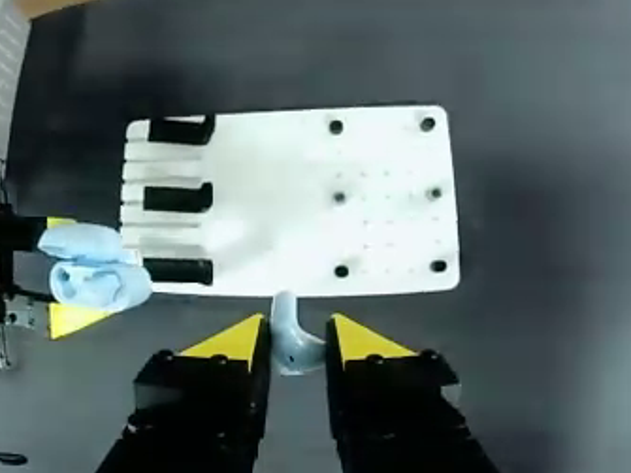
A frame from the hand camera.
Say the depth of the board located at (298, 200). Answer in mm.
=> 332 millimeters
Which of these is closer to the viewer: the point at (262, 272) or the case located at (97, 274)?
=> The case located at (97, 274)
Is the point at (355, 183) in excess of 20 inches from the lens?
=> No
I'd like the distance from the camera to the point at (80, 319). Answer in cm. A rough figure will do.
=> 18 centimeters
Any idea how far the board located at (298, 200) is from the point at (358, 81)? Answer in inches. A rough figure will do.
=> 5 inches
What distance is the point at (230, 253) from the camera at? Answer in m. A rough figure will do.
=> 0.33 meters
